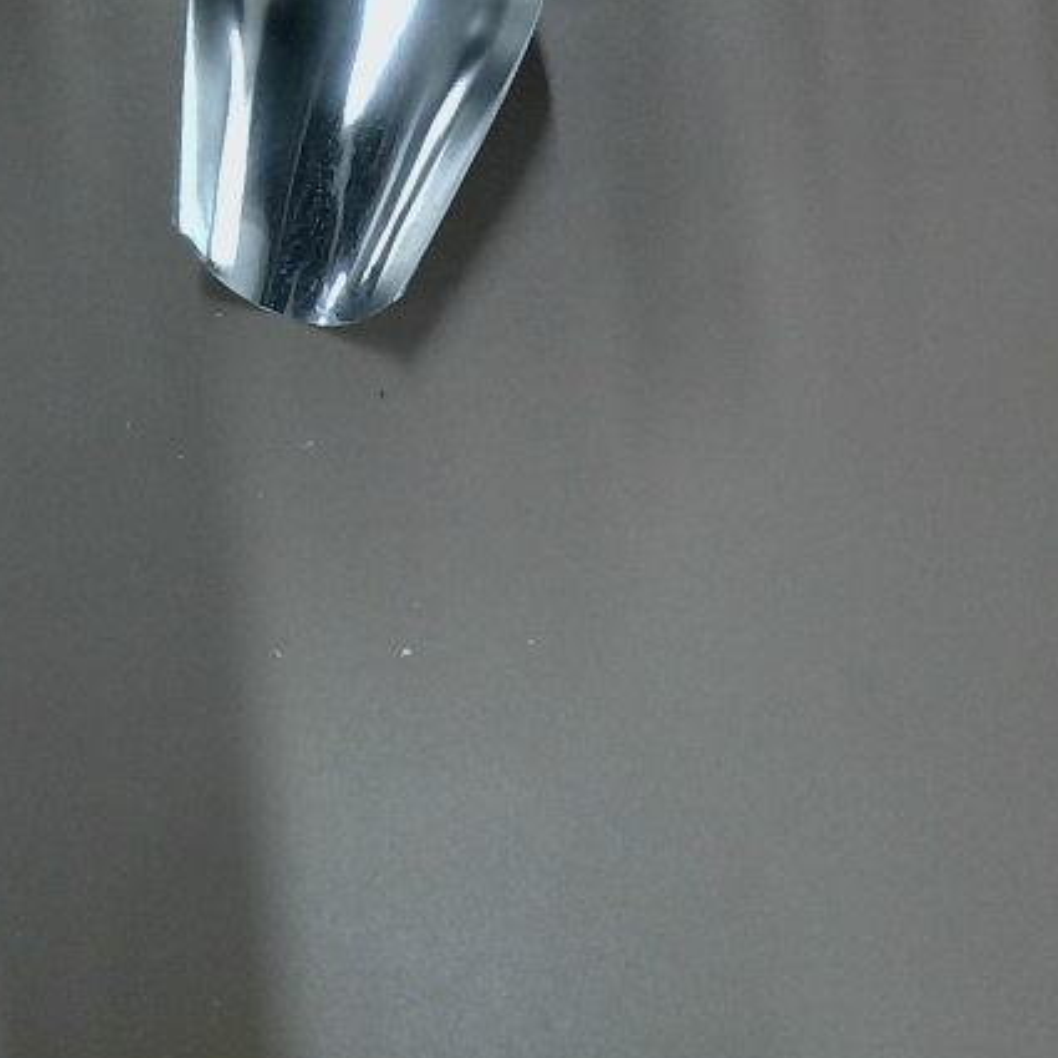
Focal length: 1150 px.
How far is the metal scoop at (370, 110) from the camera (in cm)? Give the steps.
Real size ≈ 8.9 cm
Endpoints: (179, 99), (492, 117)
Size in pixels = √((492 − 179)² + (117 − 99)²) = 314 px
Distance from the camera = focal length × real size / size in pixels = 1150 × 8.9 / 314 = 32.6 cm
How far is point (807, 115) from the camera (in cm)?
34.9
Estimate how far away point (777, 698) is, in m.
0.352
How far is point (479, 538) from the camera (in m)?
0.351
